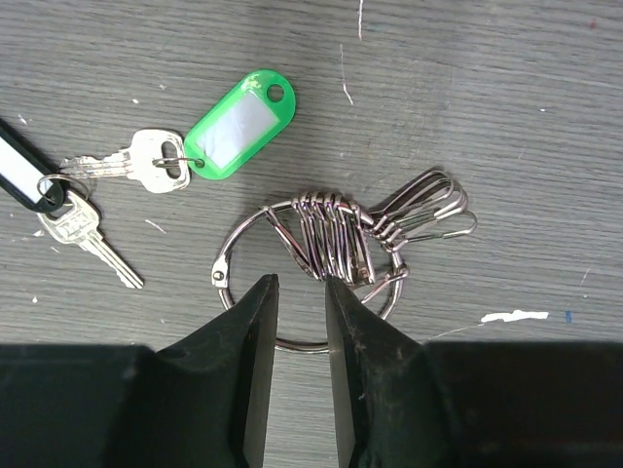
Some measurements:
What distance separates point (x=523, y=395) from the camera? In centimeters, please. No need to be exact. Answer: 3 cm
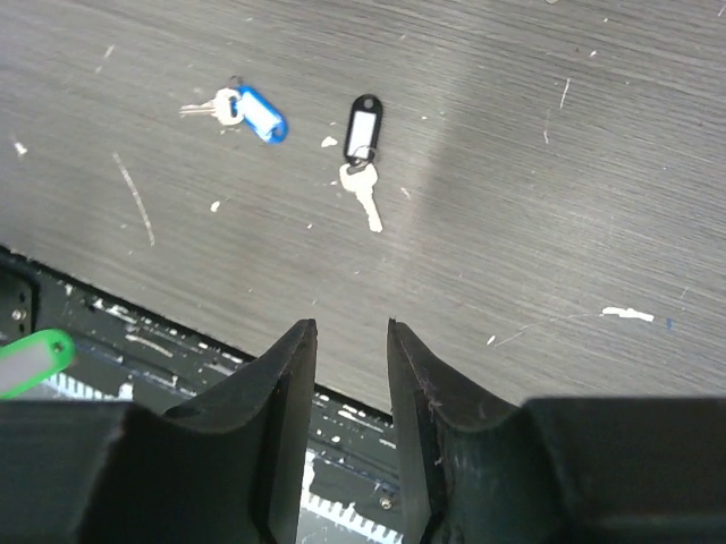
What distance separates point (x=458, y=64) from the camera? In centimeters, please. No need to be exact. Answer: 28 cm
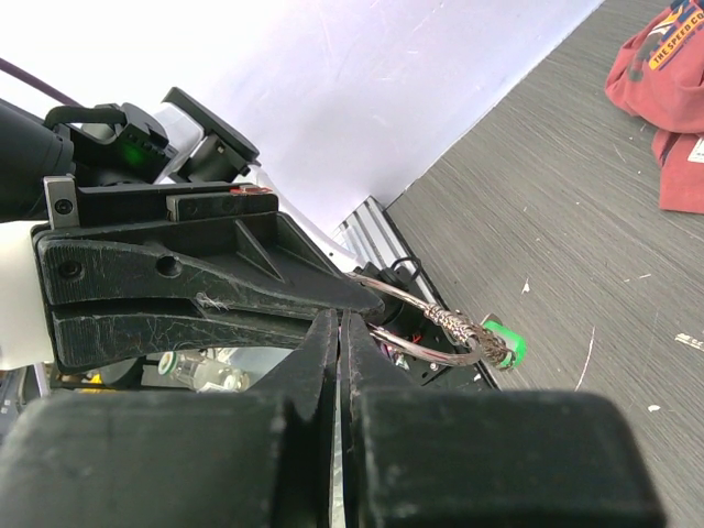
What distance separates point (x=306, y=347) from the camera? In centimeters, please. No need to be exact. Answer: 11 cm
